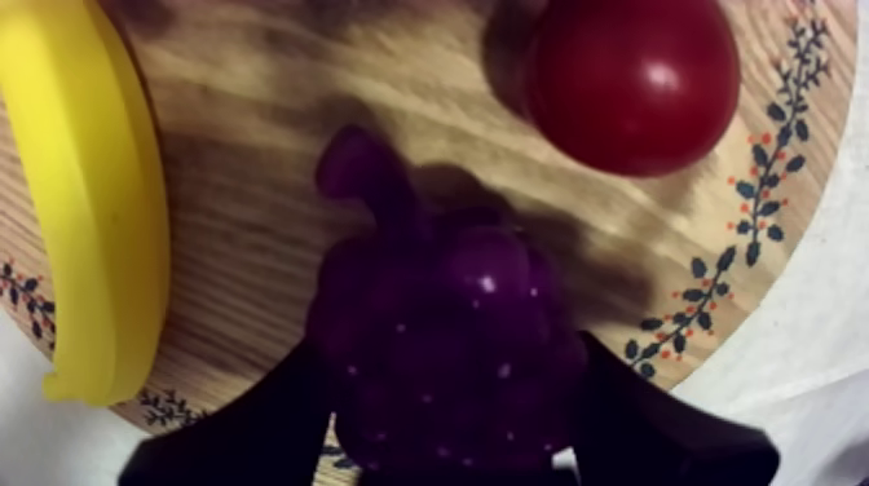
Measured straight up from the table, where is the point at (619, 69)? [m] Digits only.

0.044

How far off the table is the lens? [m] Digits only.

0.133

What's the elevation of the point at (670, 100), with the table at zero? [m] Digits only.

0.046

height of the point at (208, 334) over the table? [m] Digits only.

0.000

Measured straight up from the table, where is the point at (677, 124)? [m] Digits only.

0.046

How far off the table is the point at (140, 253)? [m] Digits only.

0.030

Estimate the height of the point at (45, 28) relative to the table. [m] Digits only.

0.033

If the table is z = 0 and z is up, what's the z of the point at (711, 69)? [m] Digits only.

0.047

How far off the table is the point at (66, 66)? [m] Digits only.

0.034

